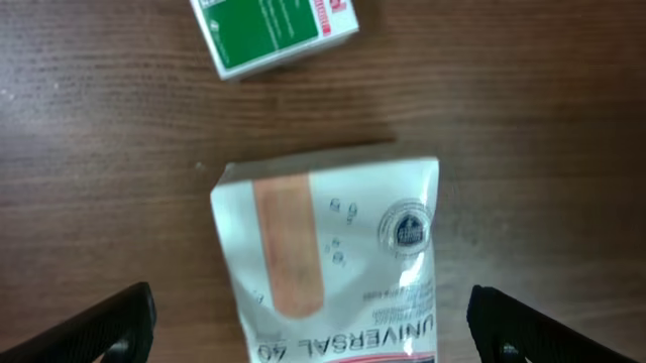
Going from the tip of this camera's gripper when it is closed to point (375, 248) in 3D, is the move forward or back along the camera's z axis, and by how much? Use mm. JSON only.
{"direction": "forward", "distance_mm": 22}

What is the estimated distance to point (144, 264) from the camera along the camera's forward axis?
0.487 ft

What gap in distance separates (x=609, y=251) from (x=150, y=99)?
24.4 centimetres

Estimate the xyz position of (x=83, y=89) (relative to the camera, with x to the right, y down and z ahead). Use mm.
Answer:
(-93, -36, 128)

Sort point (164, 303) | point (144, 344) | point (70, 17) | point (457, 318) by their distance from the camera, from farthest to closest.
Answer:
point (457, 318)
point (164, 303)
point (70, 17)
point (144, 344)

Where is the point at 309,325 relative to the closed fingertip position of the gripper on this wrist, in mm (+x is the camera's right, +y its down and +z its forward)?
(-4, 19, 28)

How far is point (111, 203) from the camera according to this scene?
140mm

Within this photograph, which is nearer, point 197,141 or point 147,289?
point 147,289

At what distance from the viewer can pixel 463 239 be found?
166 millimetres

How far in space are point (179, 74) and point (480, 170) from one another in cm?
14.2

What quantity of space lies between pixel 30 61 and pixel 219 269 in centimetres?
11.2

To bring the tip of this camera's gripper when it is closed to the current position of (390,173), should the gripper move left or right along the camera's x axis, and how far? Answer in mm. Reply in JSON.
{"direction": "right", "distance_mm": 24}

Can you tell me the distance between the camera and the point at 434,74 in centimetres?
14.3

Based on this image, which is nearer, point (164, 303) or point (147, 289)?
point (147, 289)

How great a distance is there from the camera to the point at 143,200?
14.1 centimetres

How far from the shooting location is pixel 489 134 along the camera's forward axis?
0.15 m

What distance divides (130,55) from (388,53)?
10.3cm

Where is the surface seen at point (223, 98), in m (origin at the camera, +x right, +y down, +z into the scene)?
(-0.040, -0.034, 0.135)

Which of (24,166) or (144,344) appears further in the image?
(24,166)

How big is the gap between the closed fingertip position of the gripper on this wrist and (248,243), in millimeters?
33

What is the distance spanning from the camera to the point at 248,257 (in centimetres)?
11.4

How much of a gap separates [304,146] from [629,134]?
16.3 cm

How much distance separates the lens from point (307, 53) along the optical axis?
0.421 feet

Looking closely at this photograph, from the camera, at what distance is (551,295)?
0.18m

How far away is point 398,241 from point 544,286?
0.397 feet

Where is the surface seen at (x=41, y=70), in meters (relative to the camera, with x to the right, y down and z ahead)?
(-0.107, -0.042, 0.124)

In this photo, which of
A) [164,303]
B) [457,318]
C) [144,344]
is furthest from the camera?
[457,318]
